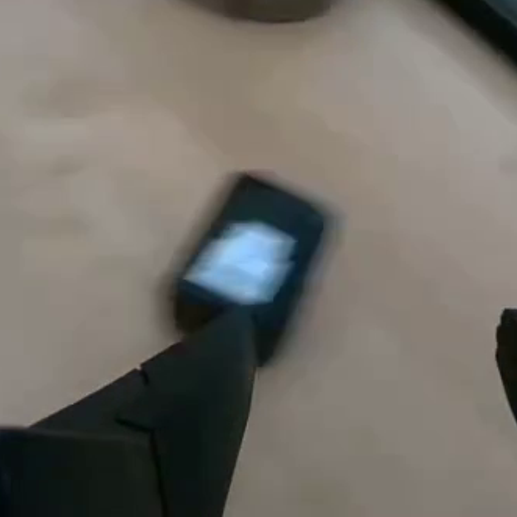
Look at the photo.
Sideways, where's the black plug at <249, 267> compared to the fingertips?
left by 3.0 centimeters
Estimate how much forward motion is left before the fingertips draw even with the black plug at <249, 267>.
1.9 centimeters
